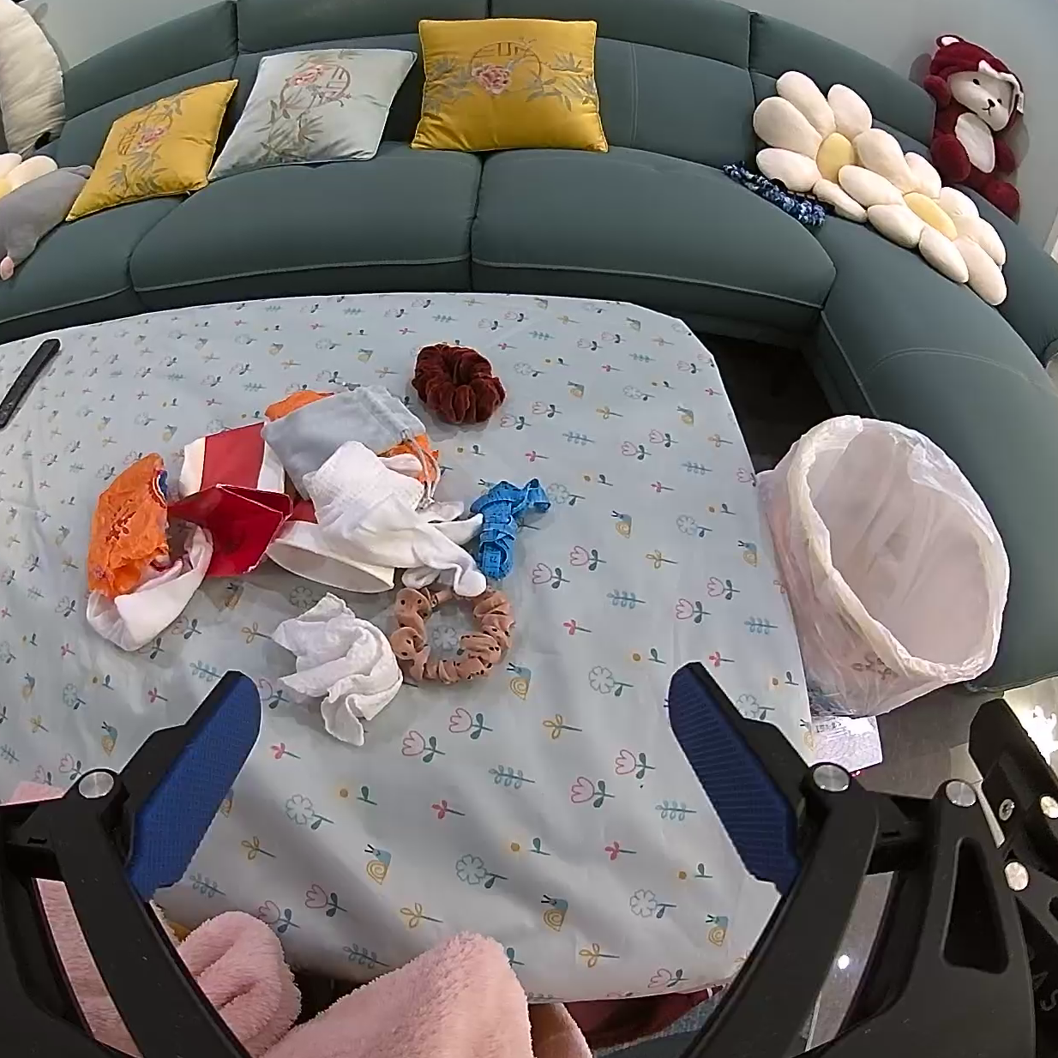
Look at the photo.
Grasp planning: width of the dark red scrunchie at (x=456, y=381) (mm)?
About 75 mm
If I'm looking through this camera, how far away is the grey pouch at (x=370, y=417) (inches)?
About 14.2 in
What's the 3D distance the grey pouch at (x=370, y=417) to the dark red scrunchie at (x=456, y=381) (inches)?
About 3.7 in
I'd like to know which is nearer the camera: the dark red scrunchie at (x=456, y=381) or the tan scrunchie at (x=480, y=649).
The tan scrunchie
